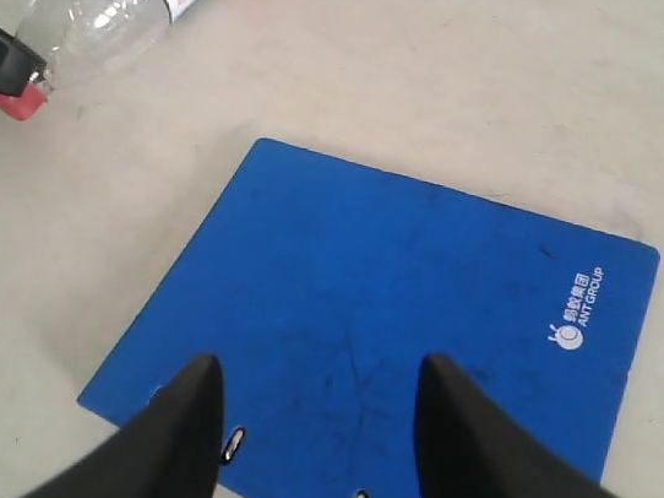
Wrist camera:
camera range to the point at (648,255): 242 mm.
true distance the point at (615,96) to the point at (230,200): 194 mm.
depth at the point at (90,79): 377 mm.
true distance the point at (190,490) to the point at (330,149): 242 mm.
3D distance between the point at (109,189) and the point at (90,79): 92 mm.
